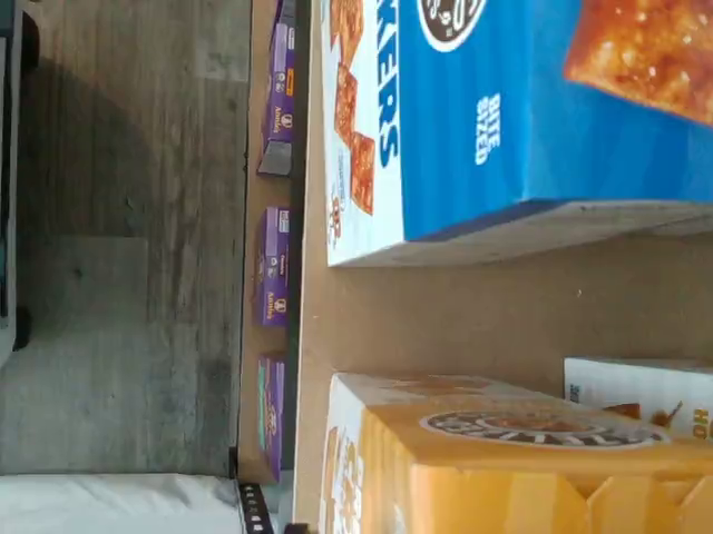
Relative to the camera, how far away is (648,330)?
0.357m

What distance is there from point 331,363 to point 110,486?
0.737 m

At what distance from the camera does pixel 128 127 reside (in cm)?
101.2

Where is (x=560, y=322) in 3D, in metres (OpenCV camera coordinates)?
(0.101, 0.022, 0.347)

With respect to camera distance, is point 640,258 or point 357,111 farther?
point 640,258

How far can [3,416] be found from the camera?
950 millimetres

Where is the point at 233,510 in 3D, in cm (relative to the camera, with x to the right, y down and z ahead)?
(-18.2, 31.7, 92.8)

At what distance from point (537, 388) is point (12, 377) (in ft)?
2.797

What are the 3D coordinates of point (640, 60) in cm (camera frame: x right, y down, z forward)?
(4.8, -3.8, 11.9)

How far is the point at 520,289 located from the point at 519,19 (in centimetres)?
23.1

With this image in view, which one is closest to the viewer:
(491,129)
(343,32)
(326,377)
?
(491,129)

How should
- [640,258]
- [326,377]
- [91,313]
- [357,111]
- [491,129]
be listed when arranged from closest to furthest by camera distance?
[491,129], [357,111], [326,377], [640,258], [91,313]

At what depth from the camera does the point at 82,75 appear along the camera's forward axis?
1002 mm

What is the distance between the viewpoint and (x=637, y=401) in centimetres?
28.5

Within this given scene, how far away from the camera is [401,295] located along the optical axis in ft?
1.086

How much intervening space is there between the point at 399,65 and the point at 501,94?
0.074 metres

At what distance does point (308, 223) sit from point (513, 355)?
0.405 feet

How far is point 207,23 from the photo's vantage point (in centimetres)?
104.8

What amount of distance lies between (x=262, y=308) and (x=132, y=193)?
0.356 metres

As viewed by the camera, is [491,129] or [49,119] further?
[49,119]

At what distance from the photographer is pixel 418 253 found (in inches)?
9.34

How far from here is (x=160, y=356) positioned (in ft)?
3.295

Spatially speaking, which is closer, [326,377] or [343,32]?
[343,32]
